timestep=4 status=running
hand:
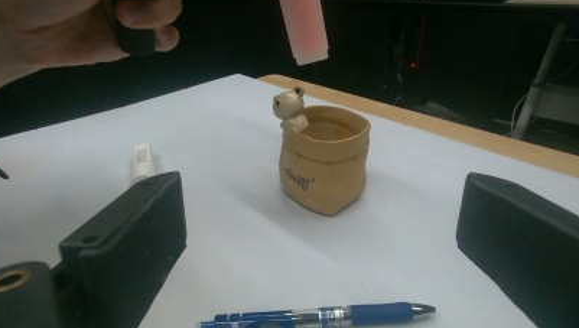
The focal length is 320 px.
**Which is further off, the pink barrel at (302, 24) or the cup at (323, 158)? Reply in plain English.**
The cup is the more distant one.

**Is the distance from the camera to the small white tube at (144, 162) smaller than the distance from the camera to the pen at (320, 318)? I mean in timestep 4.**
No

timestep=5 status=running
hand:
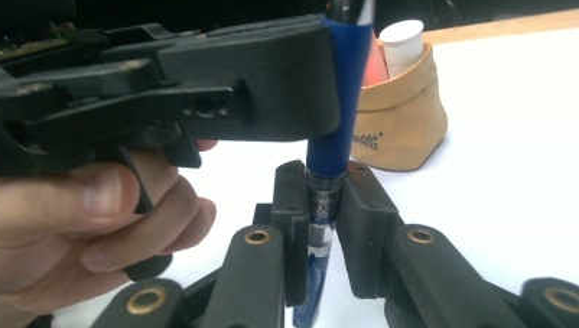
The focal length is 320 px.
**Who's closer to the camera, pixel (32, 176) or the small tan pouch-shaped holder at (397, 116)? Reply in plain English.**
Pixel (32, 176) is the nearer one.

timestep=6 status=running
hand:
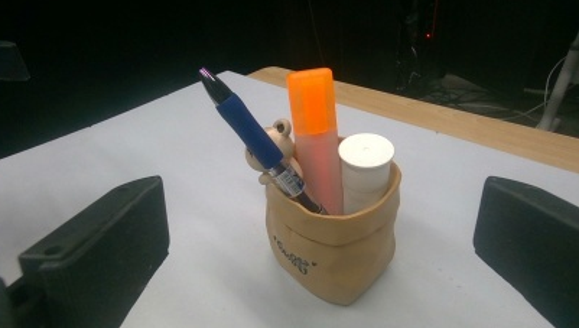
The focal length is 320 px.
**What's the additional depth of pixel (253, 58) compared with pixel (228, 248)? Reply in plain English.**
Around 97.8 cm deeper.

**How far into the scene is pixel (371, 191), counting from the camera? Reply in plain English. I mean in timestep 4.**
31.6 cm or so.

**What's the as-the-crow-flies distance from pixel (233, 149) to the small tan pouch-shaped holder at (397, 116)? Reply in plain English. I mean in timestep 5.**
Roughly 23.8 cm in a straight line.

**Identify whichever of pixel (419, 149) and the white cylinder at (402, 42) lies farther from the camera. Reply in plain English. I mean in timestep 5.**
The farther one is pixel (419, 149).

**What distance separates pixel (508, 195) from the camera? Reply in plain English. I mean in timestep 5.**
The camera is 18.8 cm from pixel (508, 195).

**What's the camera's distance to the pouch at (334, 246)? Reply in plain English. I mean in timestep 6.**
It's 16.0 cm away.

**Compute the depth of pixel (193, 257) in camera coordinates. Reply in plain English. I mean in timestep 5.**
I'd say 26.2 cm.

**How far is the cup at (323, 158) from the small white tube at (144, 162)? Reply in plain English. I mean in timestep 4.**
I'd say 20.3 cm.

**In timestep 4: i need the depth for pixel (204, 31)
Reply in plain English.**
Estimated at 108.5 cm.

